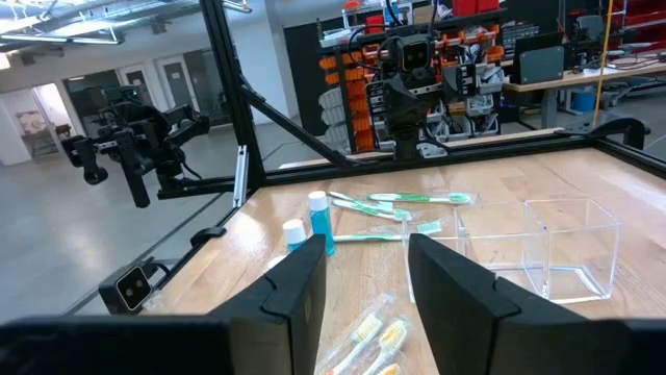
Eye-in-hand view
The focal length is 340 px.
1. Identify which of the toothbrush located at (366, 332) and the blue bottle located at (319, 213) is closer to the gripper's fingertips.
toothbrush
2. the move from the white lid located at (292, 227) to the toothbrush located at (366, 332) in camera left/right, up/down, forward/back? Report lengths in centimeters. Roughly is fine.
8 to the right; 9 down; 5 back
